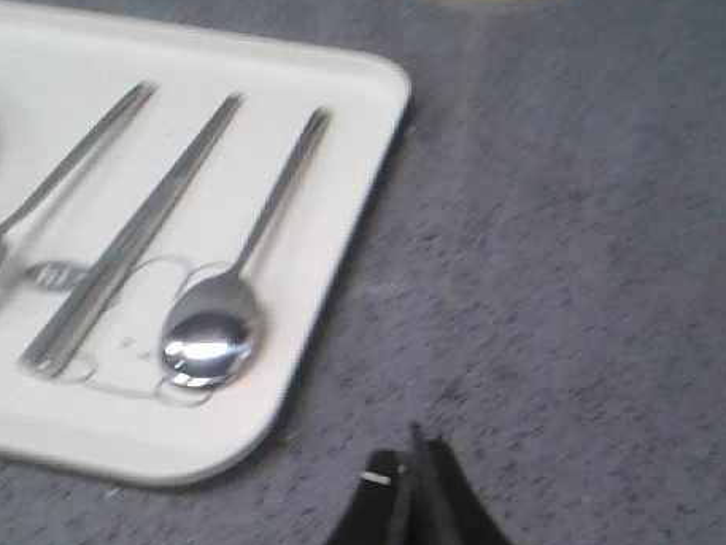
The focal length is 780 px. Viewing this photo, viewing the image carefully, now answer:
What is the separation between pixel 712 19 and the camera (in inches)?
19.44

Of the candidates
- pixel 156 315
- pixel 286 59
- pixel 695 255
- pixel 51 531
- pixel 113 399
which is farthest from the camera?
pixel 286 59

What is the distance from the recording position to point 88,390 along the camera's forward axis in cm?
28.9

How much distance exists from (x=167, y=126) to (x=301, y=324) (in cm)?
16.6

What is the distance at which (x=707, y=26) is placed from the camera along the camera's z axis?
487 mm

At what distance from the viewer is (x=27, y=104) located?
42.4 cm

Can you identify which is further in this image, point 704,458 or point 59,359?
point 59,359

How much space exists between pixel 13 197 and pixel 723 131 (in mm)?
353

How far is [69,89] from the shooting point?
434 mm

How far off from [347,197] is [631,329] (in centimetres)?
14.1

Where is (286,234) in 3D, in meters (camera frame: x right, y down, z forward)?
(-0.034, -0.017, 0.350)

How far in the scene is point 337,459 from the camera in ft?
0.876

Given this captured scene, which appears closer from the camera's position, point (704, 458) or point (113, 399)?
point (704, 458)

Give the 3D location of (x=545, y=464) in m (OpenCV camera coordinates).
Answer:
(0.062, 0.066, 0.264)

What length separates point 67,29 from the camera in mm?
477

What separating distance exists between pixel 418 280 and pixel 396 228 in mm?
35

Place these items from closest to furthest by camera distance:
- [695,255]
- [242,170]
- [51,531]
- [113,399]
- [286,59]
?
[51,531] → [113,399] → [695,255] → [242,170] → [286,59]

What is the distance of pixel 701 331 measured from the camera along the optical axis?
1.006 ft

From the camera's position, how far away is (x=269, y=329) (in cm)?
30.8

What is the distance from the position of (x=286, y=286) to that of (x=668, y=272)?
162 mm

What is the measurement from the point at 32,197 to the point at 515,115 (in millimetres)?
242

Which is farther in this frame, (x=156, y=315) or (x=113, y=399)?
(x=156, y=315)

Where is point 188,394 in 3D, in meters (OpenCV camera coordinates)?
(-0.063, 0.045, 0.287)
